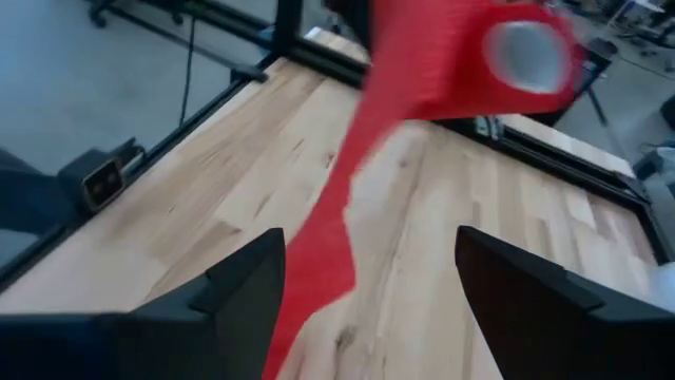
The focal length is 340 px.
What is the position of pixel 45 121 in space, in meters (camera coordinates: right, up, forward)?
(-1.070, 0.244, 1.253)

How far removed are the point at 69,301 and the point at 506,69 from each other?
358mm

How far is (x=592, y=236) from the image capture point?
1.755 ft

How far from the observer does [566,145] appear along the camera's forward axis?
2.308ft

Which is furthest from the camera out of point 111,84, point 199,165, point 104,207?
point 111,84

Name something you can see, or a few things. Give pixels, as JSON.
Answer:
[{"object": "bandage", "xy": [321, 253]}]

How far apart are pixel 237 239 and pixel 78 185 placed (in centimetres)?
15.3

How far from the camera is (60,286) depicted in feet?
0.960

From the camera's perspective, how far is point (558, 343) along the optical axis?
2.56 inches

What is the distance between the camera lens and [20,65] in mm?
1396

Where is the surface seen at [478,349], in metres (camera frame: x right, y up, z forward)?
(0.149, -0.170, 0.358)

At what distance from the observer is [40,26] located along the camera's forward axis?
5.184 feet

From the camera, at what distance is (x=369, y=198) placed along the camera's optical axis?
463 mm

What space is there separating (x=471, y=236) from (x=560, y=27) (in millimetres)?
58

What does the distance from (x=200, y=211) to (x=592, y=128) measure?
9.800 ft

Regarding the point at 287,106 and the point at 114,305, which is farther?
the point at 287,106

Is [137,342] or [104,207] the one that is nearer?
[137,342]

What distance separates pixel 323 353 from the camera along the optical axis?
1.034 feet
